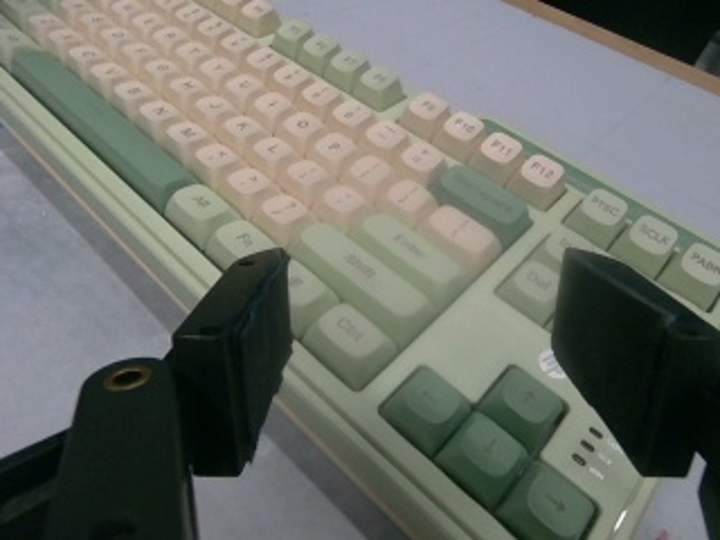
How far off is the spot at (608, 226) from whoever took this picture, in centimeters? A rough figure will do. 17
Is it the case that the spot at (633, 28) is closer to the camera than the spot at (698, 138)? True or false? False
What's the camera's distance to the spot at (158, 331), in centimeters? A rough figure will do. 17
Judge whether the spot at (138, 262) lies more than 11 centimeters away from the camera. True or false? True
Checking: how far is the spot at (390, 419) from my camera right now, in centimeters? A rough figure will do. 13
